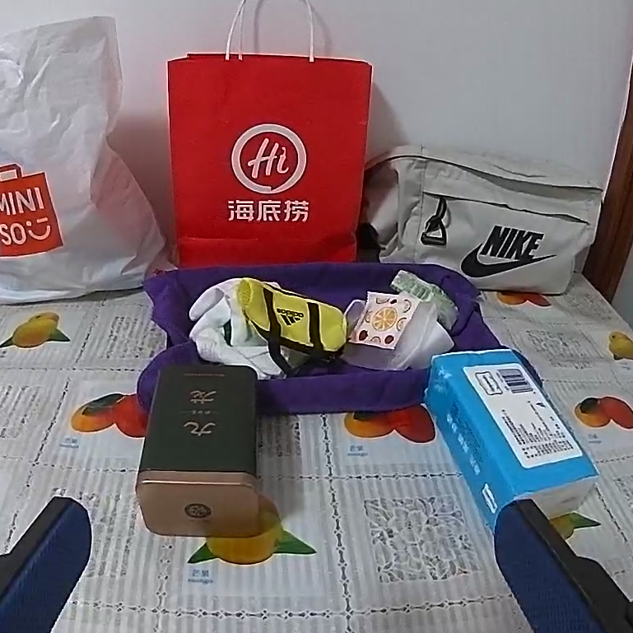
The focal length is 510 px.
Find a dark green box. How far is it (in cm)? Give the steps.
Position in the image: (202, 448)
Opposite edges: (141, 455), (256, 449)
Size in the image = √((256 − 141)² + (455 − 449)²) = 115 px
Physical size ≈ 7.8 cm
Distance = focal length × physical size / size in the image = 510 × 7.8 / 115 = 34.6 cm
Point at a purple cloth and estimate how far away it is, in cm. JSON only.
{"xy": [325, 385], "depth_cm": 43.5}
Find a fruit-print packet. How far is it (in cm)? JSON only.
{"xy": [383, 320], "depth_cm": 50.9}
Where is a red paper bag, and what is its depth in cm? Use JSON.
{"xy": [267, 160], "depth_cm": 55.0}
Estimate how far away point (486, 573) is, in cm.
32.7
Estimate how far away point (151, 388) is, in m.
0.42
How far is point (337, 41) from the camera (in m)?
0.58
